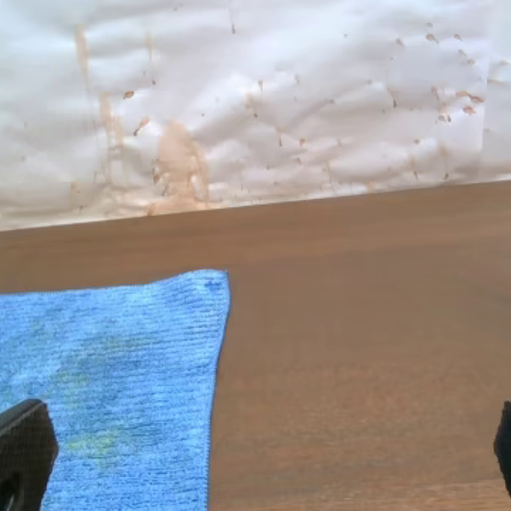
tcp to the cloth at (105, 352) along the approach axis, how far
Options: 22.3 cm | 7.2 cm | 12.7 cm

22.3 cm

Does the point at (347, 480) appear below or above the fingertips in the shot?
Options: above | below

below

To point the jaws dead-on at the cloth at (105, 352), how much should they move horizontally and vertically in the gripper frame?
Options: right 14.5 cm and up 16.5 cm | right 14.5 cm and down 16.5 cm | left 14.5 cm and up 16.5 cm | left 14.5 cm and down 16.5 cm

left 14.5 cm and down 16.5 cm

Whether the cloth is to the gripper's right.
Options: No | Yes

No

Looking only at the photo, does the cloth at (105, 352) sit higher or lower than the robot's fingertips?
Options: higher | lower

higher

